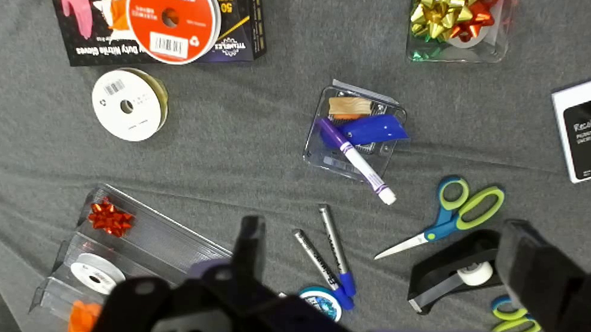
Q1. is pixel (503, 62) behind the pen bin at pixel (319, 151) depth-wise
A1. No

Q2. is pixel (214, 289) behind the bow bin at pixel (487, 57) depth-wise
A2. No

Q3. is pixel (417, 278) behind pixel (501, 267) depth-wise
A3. Yes

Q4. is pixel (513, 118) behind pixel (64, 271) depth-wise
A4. No

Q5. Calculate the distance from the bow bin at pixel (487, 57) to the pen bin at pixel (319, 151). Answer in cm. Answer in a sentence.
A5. The vector from the bow bin at pixel (487, 57) to the pen bin at pixel (319, 151) has a length of 24.3 cm.

